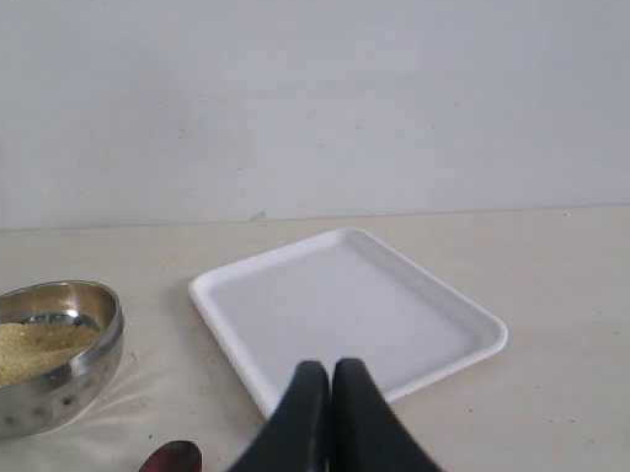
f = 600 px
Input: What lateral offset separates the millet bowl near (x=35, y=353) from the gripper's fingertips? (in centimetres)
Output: 21.5 to the left
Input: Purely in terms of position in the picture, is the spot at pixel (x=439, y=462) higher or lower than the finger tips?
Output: Lower
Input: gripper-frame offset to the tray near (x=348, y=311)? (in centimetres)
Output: 1.8 to the right, then 17.0 down, then 37.2 forward
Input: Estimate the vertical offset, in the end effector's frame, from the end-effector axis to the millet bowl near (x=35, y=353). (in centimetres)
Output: 16.2 down
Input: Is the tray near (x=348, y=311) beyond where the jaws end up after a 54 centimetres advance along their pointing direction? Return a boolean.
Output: False
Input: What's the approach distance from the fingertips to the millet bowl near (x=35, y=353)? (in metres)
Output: 0.293
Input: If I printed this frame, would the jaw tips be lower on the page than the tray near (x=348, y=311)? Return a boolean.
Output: True
